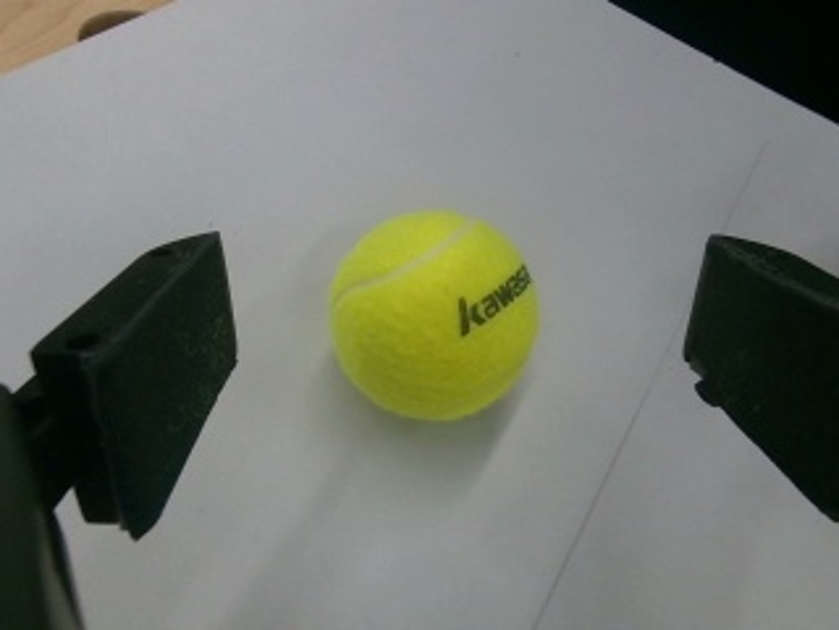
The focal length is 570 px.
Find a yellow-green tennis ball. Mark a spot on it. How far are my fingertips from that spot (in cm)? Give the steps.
Where the fingertips would meet: pixel (449, 290), depth ~ 10.8 cm
Yellow-green tennis ball: pixel (433, 292), depth ~ 15.3 cm
Ahead = object depth - fingertip depth = 15.3 - 10.8 = 4.5 cm
Right of the fingertips ~ -0.2 cm
Down from the fingertips ~ -0.1 cm
Straight-line distance = sqrt(ahead**2 + right**2 + down**2) = sqrt(4.5**2 + (-0.2)**2 + (-0.1)**2) = 4.5 cm
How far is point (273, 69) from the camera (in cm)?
28.7
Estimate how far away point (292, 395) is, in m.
0.20
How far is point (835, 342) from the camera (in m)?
0.07
